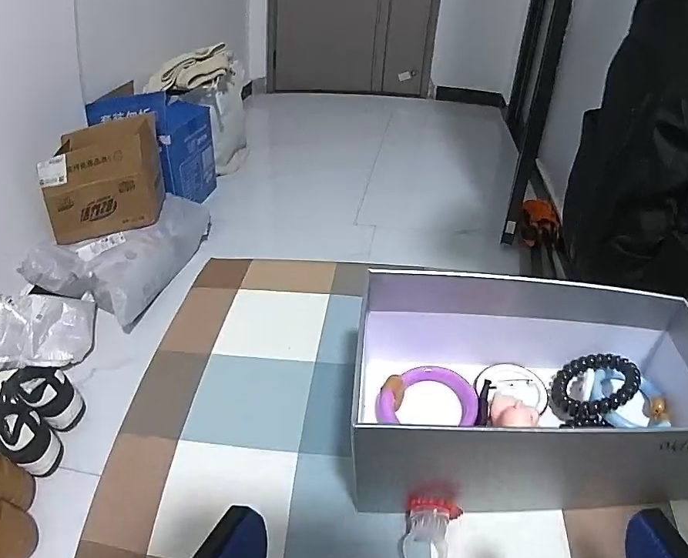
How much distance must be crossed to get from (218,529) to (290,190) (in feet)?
4.491

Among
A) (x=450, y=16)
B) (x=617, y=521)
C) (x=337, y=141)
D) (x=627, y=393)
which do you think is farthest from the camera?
(x=450, y=16)

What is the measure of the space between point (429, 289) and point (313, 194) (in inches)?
47.06

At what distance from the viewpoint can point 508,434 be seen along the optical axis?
0.151 meters

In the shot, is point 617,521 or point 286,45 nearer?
point 617,521

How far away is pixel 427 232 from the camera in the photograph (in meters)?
1.215

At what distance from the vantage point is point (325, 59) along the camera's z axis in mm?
2308

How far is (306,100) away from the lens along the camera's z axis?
7.466 feet

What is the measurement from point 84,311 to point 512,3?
219.4 cm

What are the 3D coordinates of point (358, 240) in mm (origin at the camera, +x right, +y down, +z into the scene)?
(34, -95, 1179)

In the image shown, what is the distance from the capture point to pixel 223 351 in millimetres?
274

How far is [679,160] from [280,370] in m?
0.430

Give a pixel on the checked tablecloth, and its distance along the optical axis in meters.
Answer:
(258, 404), 0.241 meters

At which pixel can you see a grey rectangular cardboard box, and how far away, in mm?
[543,472], 164 mm

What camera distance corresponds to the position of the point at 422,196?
4.532 feet

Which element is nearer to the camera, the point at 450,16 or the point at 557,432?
the point at 557,432

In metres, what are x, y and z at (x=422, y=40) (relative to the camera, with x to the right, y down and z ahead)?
(0.323, -1.226, 2.173)

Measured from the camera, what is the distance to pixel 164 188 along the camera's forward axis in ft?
3.766

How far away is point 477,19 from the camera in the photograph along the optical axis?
2.052 m

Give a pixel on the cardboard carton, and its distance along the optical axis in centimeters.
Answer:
(100,184), 93.4 centimeters
